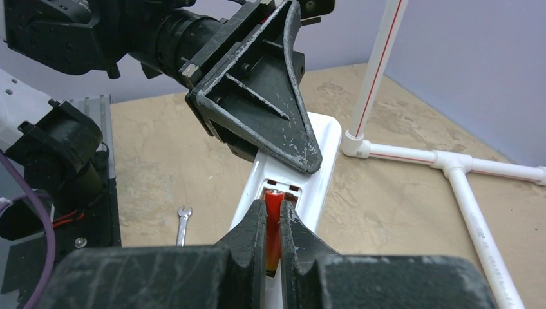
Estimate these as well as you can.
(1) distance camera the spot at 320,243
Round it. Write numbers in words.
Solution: three inches
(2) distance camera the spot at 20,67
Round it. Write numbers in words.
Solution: twenty-one inches
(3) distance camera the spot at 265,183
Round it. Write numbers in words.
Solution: seven inches
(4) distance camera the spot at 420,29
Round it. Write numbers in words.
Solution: twenty-seven inches
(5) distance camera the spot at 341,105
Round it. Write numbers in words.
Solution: twenty-six inches
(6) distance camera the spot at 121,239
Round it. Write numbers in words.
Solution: fifteen inches
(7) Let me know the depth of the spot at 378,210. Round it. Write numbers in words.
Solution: seventeen inches
